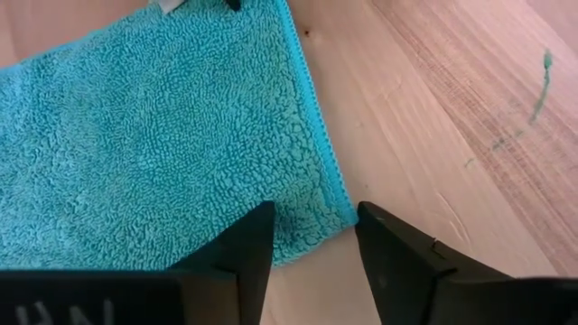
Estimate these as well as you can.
pixel 387,290 depth value: 81 millimeters
pixel 13,150 depth value: 155 millimeters
pixel 70,143 depth value: 147 millimeters
